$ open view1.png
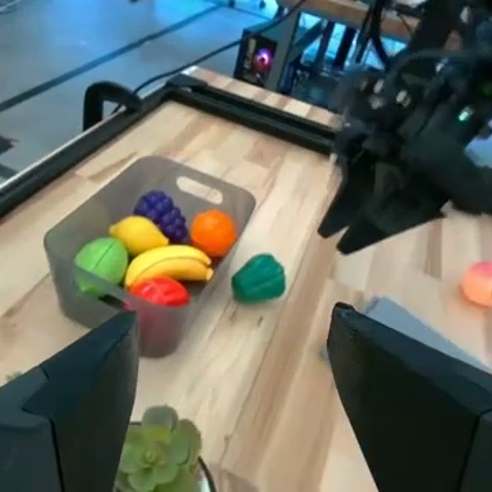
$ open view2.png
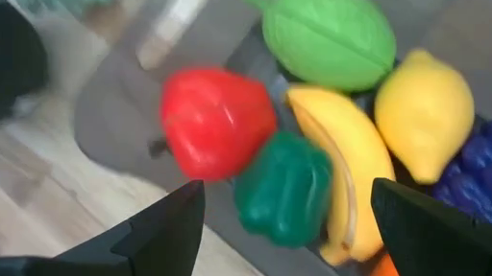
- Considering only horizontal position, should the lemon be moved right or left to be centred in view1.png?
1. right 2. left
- 1
